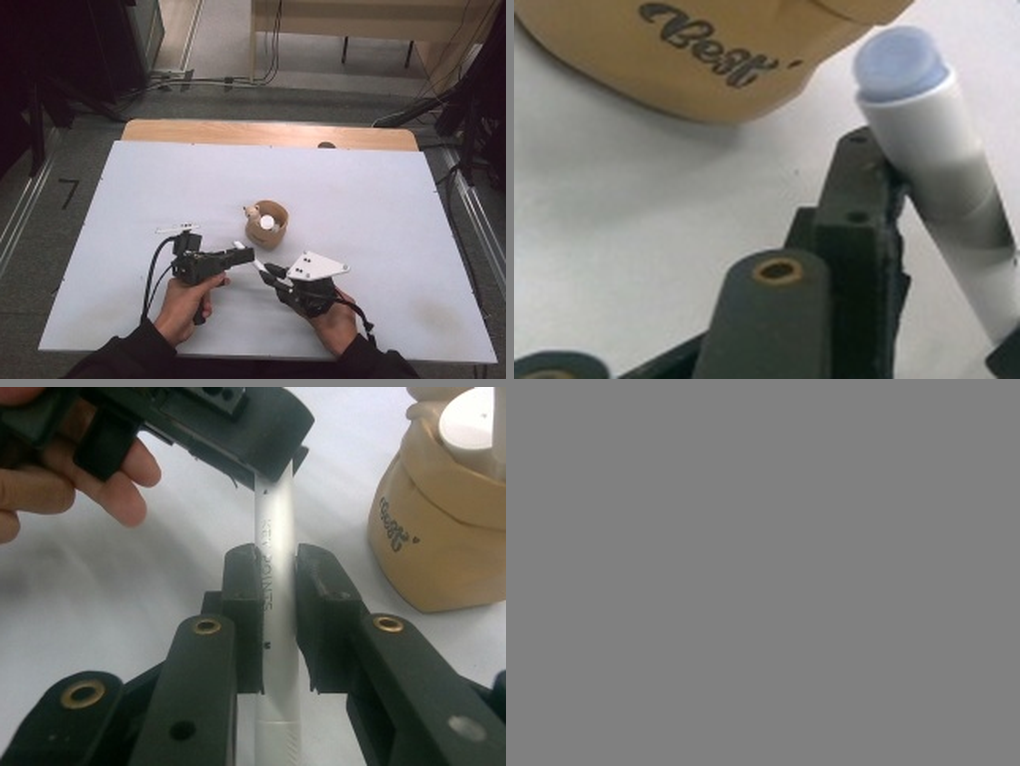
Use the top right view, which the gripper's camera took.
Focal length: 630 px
<question>Tell me the distance between the camera and the spot at (687, 219). (in m) Digits only.</question>
<answer>0.170</answer>
<question>what is distance of the spot at (831, 79) to the camera
(in m) Digits only.</question>
<answer>0.246</answer>
<question>Tell me the distance from the viewpoint to the spot at (524, 136). (in m) Digits only.</question>
<answer>0.151</answer>
<question>Tell me how far it is between the spot at (831, 79) and the spot at (566, 173). (in m) Digits only.</question>
<answer>0.122</answer>
<question>What's the distance to the spot at (777, 322) from the camera position in m? Digits only.</question>
<answer>0.066</answer>
<question>Please tell me the depth of the spot at (811, 346) as seen from the camera. (in m) Digits only.</question>
<answer>0.062</answer>
<question>Can you tell me whether the spot at (866, 360) or the spot at (566, 173) is closer to the camera?</question>
<answer>spot at (866, 360)</answer>
